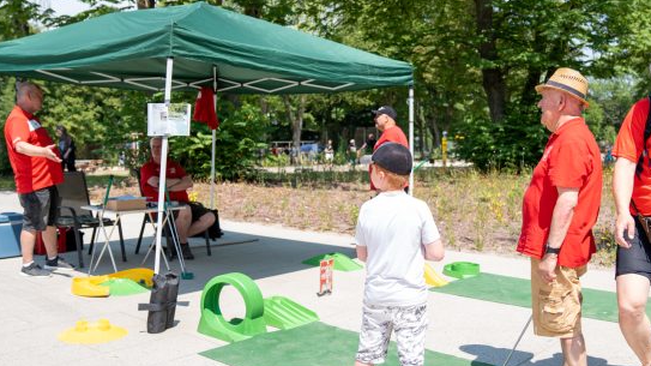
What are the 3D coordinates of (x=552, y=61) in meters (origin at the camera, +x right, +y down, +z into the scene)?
(6.63, -3.55, 18.64)

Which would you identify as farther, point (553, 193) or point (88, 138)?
point (88, 138)

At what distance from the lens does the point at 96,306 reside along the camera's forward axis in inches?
252

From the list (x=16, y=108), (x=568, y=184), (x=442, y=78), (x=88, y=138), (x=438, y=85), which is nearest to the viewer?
(x=568, y=184)

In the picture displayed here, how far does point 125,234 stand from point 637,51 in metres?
14.9

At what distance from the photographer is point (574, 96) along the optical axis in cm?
351

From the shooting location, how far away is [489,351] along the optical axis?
16.1 ft

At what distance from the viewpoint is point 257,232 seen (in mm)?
11274

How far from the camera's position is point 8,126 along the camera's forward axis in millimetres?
7378

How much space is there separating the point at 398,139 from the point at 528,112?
43.0 ft

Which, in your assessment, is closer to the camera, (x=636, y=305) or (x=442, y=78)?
(x=636, y=305)

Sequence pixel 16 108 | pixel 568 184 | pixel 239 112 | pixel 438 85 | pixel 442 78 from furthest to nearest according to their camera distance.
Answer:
pixel 438 85
pixel 442 78
pixel 239 112
pixel 16 108
pixel 568 184

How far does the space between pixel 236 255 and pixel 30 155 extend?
292 cm

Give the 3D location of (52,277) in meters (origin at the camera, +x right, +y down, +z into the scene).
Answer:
(-3.06, 1.07, 7.64)

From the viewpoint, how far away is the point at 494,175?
16.5 m

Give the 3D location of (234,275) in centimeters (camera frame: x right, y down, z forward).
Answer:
(-76, 78, 561)

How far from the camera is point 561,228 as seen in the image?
3.36 m

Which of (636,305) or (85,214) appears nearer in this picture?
(636,305)

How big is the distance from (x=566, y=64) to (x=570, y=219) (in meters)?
16.8

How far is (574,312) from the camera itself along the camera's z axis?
11.5 ft

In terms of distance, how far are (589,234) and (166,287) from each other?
11.4 feet

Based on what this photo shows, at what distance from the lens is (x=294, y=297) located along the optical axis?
6.70m

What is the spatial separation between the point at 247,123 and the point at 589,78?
39.3 ft
